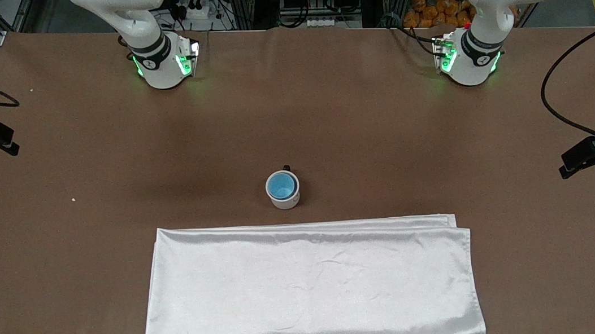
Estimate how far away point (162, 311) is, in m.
1.017
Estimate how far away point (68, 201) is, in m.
1.146
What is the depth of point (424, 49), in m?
1.309
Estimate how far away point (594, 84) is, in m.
1.256
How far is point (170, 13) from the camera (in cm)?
222.9
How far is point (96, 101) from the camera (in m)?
1.274
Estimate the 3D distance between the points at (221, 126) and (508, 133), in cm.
93.2
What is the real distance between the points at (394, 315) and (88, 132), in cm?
112.0
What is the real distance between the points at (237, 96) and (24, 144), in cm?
70.4
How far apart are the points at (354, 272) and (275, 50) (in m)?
0.815
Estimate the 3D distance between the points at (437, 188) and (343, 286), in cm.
41.6
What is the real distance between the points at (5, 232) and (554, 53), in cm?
187.9
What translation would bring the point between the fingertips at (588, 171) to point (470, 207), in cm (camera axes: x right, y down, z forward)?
0.2, 6.7, 47.8
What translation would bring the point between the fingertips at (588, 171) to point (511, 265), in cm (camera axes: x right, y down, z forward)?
9.0, 23.0, 41.6
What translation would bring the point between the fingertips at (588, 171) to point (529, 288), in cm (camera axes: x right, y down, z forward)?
12.7, 28.8, 39.2
